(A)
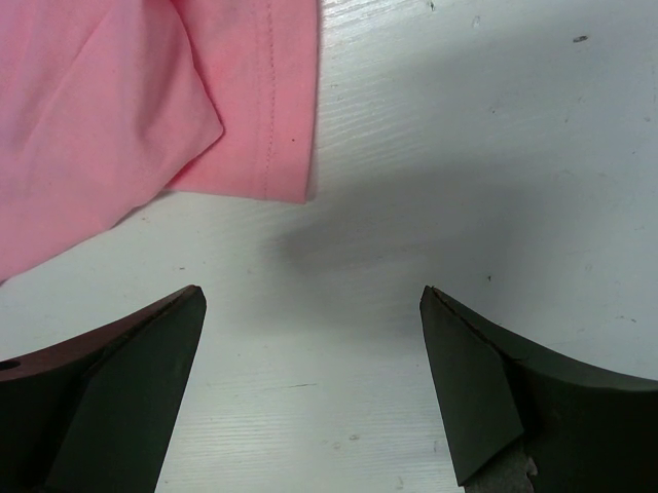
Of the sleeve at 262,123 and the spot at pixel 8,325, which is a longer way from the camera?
The spot at pixel 8,325
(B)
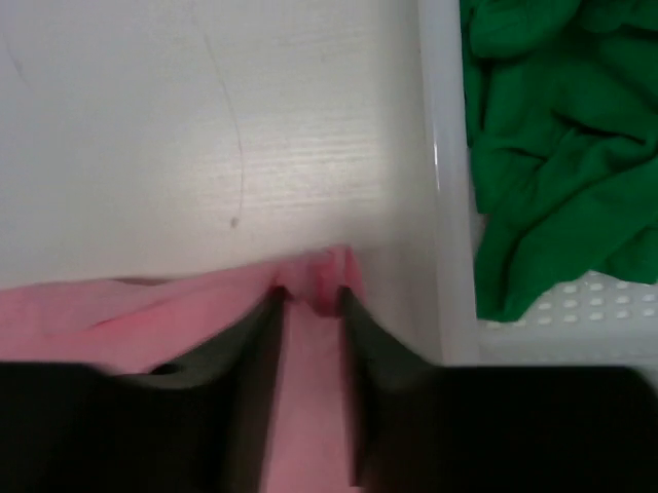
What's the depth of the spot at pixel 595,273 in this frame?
0.246 m
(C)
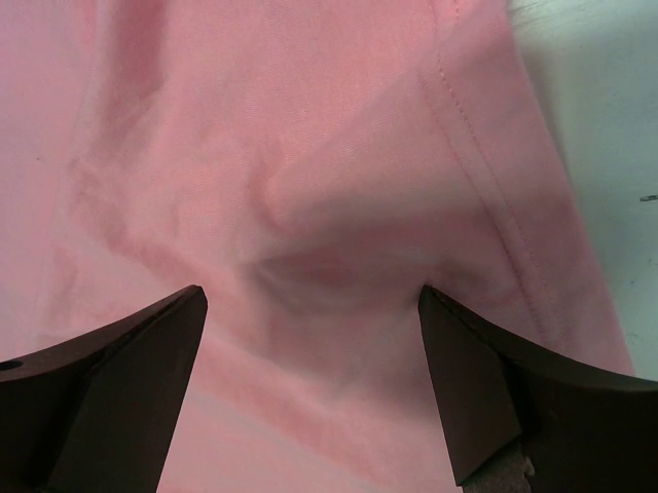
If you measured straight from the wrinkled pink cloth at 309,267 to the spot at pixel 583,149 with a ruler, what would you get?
0.098 m
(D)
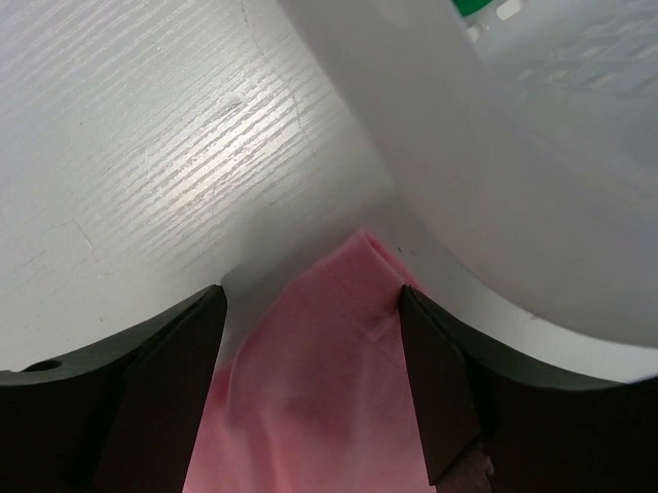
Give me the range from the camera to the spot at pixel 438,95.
0.135 m
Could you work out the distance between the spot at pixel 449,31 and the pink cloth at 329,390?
0.132 m
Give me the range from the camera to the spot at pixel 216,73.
0.132 m
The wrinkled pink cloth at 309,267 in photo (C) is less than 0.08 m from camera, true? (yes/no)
No
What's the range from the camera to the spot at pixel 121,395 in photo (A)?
0.092 m
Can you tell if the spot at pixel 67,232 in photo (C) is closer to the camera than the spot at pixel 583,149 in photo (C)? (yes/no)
No
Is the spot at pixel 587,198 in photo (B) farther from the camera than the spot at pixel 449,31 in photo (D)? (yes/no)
Yes
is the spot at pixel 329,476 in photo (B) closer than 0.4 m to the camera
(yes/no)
Yes
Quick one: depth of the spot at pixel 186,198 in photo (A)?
0.188 m
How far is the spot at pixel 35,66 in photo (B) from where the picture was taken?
0.249 m
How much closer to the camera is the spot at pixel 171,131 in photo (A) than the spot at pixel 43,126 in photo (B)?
0.093 m
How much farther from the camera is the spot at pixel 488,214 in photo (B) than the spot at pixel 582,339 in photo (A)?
0.042 m
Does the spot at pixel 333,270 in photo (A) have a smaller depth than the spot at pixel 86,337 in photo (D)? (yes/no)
No
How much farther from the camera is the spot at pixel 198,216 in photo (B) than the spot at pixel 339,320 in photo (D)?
0.109 m
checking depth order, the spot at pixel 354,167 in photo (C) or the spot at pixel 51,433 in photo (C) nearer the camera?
The spot at pixel 51,433 in photo (C)
